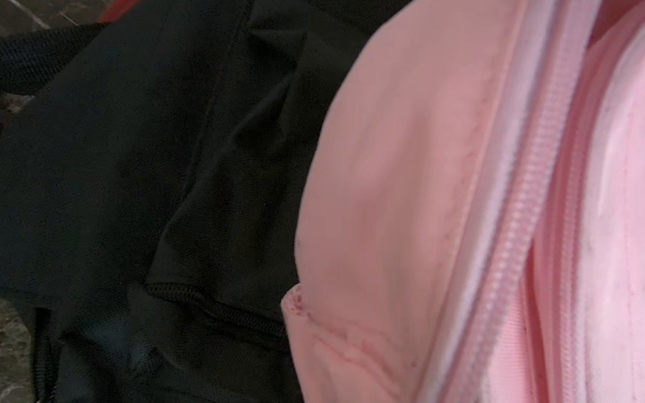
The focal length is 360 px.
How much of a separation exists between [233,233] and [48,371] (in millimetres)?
92

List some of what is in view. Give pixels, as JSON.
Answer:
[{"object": "long zipper track", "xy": [500, 263]}]

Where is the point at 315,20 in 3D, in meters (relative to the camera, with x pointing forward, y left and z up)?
(0.193, 0.002, 0.087)

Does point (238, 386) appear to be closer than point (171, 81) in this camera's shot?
Yes

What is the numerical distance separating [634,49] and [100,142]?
187 millimetres

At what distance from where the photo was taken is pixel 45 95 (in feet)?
0.537

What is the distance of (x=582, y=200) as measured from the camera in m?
0.071

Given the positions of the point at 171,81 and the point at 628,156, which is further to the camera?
the point at 171,81

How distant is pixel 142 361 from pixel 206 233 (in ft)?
0.196

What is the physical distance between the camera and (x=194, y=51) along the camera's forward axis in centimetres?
18.2

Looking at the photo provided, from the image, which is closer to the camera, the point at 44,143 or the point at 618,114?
the point at 618,114

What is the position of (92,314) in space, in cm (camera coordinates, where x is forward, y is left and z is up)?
(16.8, 9.8, -4.7)

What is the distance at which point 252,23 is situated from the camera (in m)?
0.188

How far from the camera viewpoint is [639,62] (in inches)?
2.72

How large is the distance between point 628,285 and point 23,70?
253 millimetres

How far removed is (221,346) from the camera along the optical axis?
0.540 feet

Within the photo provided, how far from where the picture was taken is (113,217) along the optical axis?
0.557ft

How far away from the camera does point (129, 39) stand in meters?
0.173
